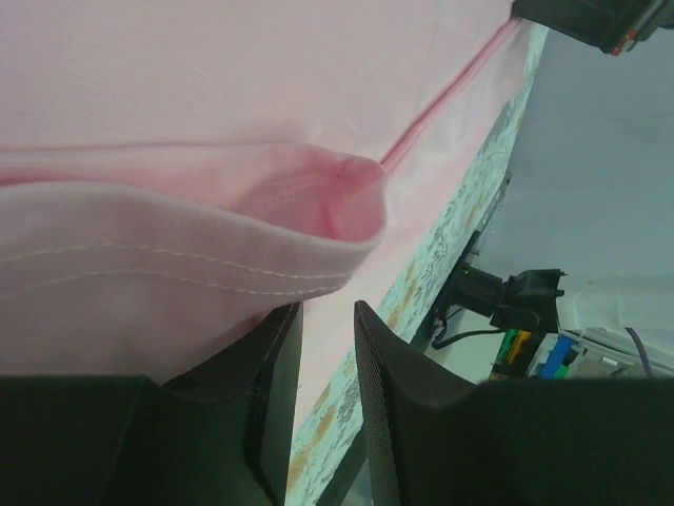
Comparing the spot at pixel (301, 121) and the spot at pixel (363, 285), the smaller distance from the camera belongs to the spot at pixel (301, 121).
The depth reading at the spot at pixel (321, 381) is 249 millimetres.
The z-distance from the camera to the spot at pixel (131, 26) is 76 millimetres.
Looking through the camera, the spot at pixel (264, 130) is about 119 millimetres away.
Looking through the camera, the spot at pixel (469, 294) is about 591 millimetres away.
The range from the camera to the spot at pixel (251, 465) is 65 millimetres.
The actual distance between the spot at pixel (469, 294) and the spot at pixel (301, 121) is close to 513 millimetres.
